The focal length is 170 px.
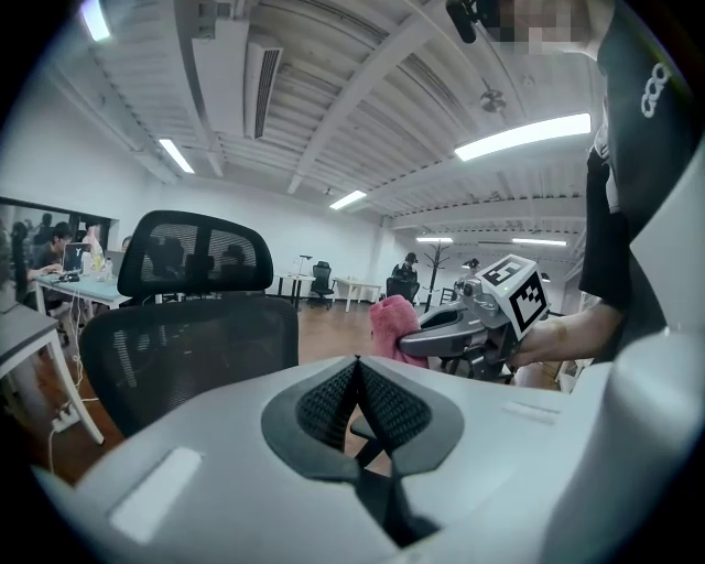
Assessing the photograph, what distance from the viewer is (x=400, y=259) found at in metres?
4.70

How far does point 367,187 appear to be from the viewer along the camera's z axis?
3.27 metres

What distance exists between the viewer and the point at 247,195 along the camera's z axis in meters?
3.06

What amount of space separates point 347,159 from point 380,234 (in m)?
2.47

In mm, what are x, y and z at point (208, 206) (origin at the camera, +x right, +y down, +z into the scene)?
(-3105, -1545, 2720)

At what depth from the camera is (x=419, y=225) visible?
12.997 ft

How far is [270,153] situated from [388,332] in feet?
11.45

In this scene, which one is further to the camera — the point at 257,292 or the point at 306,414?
the point at 257,292

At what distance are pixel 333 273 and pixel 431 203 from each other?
2.89 m

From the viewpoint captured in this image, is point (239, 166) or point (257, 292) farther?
point (239, 166)

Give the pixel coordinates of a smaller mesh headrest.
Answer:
(196, 256)

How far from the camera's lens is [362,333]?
2.78 m

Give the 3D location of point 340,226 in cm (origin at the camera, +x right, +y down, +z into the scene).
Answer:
(-35.4, -134.4, 413.6)

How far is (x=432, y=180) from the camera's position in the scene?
2096mm

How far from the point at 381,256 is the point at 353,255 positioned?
2.699 ft

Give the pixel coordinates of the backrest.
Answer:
(187, 354)

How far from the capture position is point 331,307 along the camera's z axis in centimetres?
399.1

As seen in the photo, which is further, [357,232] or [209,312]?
[357,232]

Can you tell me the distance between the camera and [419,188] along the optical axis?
248.3 cm
